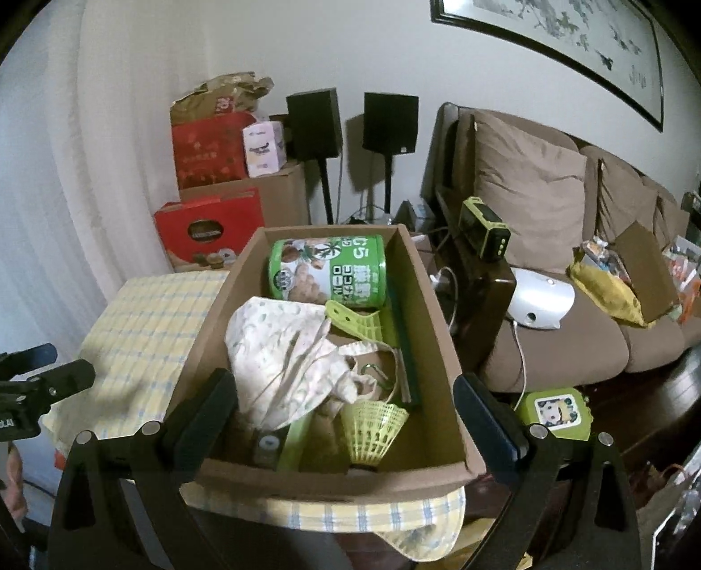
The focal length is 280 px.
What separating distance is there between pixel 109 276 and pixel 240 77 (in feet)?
2.164

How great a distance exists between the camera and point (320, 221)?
1211 millimetres

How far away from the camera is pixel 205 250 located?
730mm

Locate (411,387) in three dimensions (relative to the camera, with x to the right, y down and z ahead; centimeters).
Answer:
(6.6, 11.0, 27.9)

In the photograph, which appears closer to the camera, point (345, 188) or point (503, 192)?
point (503, 192)

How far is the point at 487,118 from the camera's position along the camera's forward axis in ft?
2.391

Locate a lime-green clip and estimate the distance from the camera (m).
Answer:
(356, 320), 0.362 m

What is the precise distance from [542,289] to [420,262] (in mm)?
443

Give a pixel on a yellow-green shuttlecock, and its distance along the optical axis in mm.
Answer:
[374, 430], 214 mm

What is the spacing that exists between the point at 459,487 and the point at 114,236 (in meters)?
0.737

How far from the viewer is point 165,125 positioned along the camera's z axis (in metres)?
0.568

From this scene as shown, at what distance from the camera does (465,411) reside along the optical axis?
0.093 metres

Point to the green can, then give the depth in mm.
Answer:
(329,273), 334 mm

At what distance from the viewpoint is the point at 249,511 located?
0.175 metres

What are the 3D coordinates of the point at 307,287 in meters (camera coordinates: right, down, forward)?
(-0.053, 0.003, 0.337)

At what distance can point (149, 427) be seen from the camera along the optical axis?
0.059 meters

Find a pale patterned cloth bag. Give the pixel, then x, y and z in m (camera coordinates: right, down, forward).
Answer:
[280, 354], at (-0.068, 0.067, 0.255)

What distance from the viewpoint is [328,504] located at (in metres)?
0.187

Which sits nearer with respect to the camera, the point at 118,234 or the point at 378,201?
the point at 118,234

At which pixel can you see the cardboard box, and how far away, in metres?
(441, 354), 0.221 metres

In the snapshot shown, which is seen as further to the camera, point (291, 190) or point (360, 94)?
point (360, 94)

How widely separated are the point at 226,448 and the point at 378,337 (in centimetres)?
22.4
